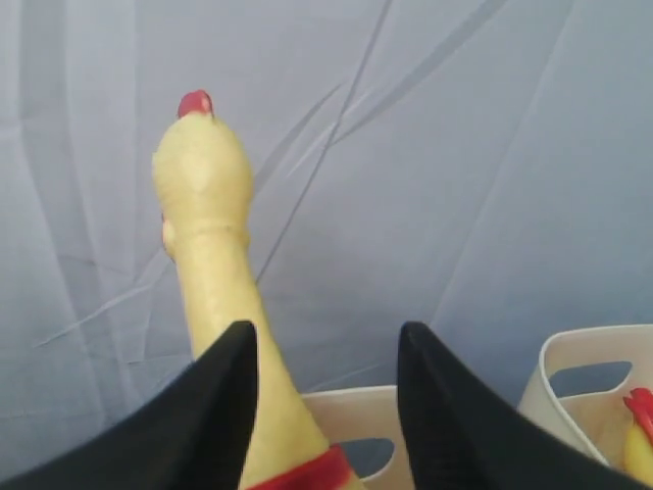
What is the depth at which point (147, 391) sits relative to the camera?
1.278ft

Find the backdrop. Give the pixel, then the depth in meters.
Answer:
[489,153], 0.368 meters

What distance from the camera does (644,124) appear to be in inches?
15.55

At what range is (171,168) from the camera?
0.198m

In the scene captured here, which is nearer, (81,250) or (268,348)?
(268,348)

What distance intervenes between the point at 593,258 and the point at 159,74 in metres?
0.394

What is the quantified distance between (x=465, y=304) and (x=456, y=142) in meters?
0.162

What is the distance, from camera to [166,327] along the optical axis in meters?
0.365

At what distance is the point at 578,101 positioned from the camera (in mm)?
366

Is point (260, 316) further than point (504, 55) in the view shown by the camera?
No

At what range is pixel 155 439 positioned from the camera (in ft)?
0.228

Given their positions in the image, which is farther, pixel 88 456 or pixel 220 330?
pixel 220 330

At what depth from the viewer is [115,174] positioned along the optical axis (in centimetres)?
29.2

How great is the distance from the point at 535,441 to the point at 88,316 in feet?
1.086

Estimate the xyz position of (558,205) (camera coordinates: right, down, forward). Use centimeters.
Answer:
(19.0, -1.3, 41.2)

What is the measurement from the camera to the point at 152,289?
34.4cm

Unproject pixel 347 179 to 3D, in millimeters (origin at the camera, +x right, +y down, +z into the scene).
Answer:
(15, -29, 344)

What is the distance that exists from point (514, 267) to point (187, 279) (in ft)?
1.095
